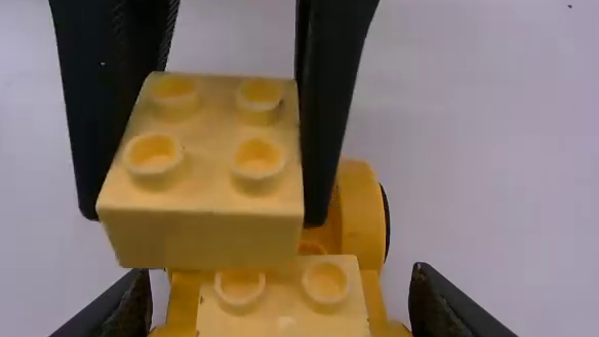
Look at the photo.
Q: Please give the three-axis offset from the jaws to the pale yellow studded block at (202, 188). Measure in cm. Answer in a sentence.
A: It's 1.3cm left, 3.8cm up and 1.6cm back.
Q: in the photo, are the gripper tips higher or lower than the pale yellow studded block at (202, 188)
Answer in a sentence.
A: In the photo, the gripper tips appear lower than the pale yellow studded block at (202, 188).
